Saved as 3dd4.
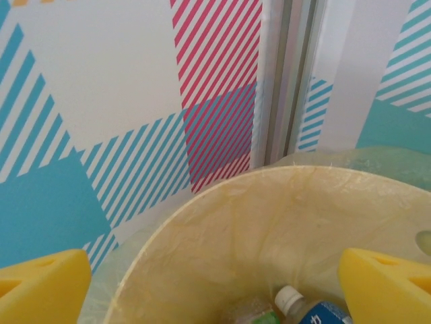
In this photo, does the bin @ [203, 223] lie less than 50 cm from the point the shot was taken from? yes
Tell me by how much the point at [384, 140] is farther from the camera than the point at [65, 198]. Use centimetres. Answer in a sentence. The camera's distance to the point at [384, 140] is greater than its distance to the point at [65, 198] by 3.7 cm.
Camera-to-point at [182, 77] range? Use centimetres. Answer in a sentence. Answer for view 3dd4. The estimated depth of the point at [182, 77] from the camera is 20.3 cm.
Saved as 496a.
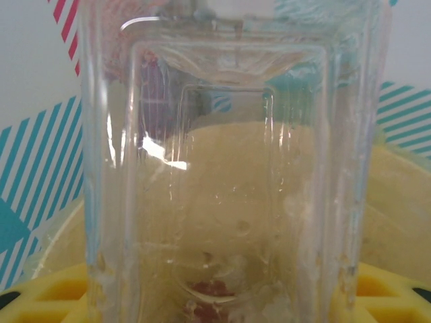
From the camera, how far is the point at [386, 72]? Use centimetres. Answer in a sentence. Measured from the camera, the point at [386, 72] is 19.2 cm away.
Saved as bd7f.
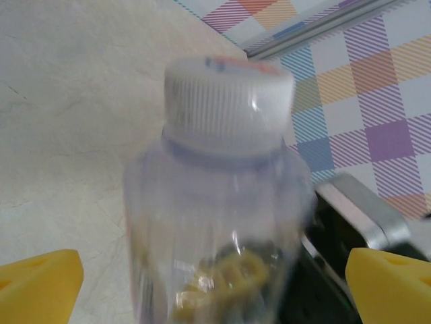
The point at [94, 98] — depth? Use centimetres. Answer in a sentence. The estimated depth of the point at [94, 98] from the camera is 33.6 cm.
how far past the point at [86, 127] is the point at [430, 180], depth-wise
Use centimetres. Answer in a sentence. With the point at [86, 127] set to zero depth, the point at [430, 180] sits at 27.0 cm.
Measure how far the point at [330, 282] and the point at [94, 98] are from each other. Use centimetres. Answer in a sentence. The point at [330, 282] and the point at [94, 98] sit about 32.4 cm from each other.
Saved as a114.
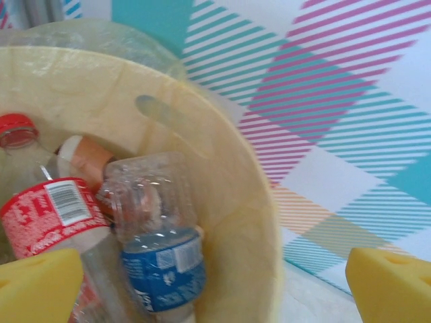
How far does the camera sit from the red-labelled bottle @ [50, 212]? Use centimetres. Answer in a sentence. From where the picture was taken, the red-labelled bottle @ [50, 212] is about 17.8 cm away.
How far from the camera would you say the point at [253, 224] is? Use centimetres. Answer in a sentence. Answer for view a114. The point at [253, 224] appears at a camera distance of 18.7 cm.
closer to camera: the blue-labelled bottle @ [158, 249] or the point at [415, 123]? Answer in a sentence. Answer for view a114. Between the blue-labelled bottle @ [158, 249] and the point at [415, 123], the lens is nearest to the blue-labelled bottle @ [158, 249].
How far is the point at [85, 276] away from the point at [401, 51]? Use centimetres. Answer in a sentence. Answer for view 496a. A straight line from the point at [85, 276] to the point at [401, 51] would be 22.6 cm long.
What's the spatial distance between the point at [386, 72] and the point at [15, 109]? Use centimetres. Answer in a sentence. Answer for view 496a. The 3D distance between the point at [386, 72] and the point at [15, 109] comes to 26.2 cm.
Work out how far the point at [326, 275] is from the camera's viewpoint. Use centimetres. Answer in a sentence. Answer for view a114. The depth of the point at [326, 275] is 48.2 cm.
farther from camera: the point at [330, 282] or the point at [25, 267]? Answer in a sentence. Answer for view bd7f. Of the point at [330, 282] and the point at [25, 267], the one sitting further away is the point at [330, 282].
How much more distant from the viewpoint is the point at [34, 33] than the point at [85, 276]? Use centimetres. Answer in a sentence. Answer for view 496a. The additional distance from the camera to the point at [34, 33], beyond the point at [85, 276], is 9.5 cm.
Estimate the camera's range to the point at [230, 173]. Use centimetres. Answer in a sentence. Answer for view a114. The point at [230, 173] lies at roughly 22.0 cm from the camera.
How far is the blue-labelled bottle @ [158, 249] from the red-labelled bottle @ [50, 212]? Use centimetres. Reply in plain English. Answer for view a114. Straight-line distance, the blue-labelled bottle @ [158, 249] to the red-labelled bottle @ [50, 212]: 7.9 cm.
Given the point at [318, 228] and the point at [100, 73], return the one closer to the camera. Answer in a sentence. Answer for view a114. For the point at [318, 228] versus the point at [100, 73], closer to the camera is the point at [100, 73].
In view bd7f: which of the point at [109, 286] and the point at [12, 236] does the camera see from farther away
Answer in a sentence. Of the pair the point at [109, 286] and the point at [12, 236], the one farther out is the point at [109, 286].
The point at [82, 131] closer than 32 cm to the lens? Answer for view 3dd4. yes
